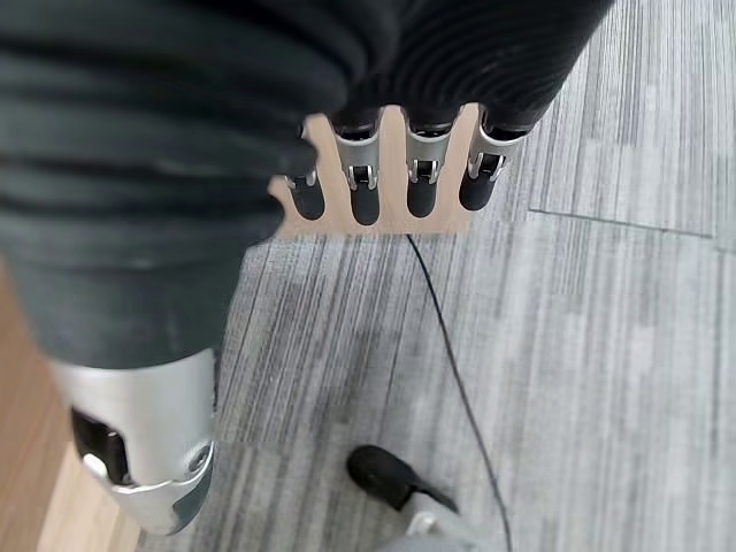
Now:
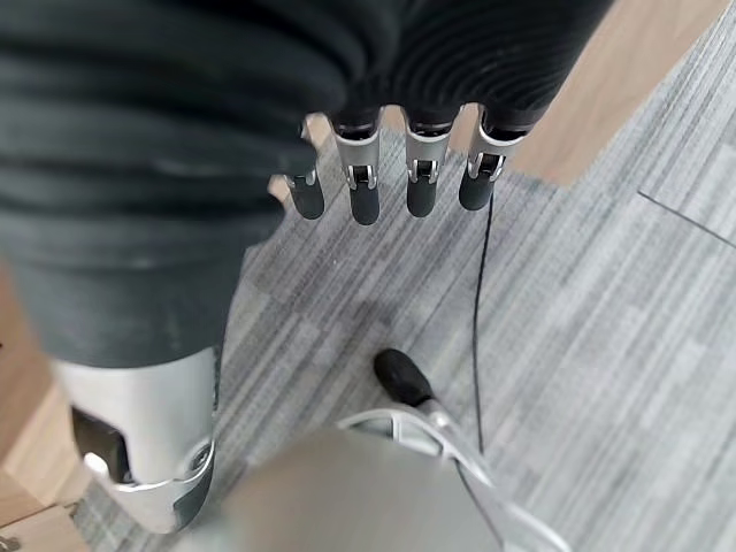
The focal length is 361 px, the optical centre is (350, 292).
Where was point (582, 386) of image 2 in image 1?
[558, 412]
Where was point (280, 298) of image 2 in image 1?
[226, 438]
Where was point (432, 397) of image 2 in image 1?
[418, 485]
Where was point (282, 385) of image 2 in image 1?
[261, 533]
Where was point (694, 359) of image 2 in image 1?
[646, 344]
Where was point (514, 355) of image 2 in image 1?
[482, 405]
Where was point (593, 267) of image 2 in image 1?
[518, 290]
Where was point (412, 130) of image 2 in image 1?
on the gripper
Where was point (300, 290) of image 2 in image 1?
[247, 419]
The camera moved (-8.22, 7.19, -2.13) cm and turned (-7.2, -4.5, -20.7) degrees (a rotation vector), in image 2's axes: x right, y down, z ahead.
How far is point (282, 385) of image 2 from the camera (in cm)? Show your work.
In image 1: (261, 533)
Lens distortion: small
Corrected for the turn = (261, 533) rotated by (7.2, 4.5, 20.7) degrees = (230, 432)
Parallax in x = 230 − 282 = -52 px
Pixels from centre = 230 − 350 = -120 px
Depth = (focal length × move right − pixels from centre × move ahead) / parallax = (361 × (-8.22) − (-120) × (-2.13)) / (-52) = (-2967.42 − 255.6) / (-52) = -3223.02 / (-52) = 62.0 cm
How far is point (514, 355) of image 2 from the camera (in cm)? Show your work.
In image 1: (482, 405)
Lens distortion: small
Corrected for the turn = (482, 405) rotated by (7.2, 4.5, 20.7) degrees = (468, 403)
Parallax in y = 403 − 355 = 48 px
Pixels from centre = 403 − 292 = 111 px
Depth = (focal length × move down − pixels from centre × move ahead) / parallax = (361 × 7.19 − 111 × (-2.13)) / 48 = (2595.59 − (-236.43)) / 48 = 2832.02 / 48 = 59.0 cm
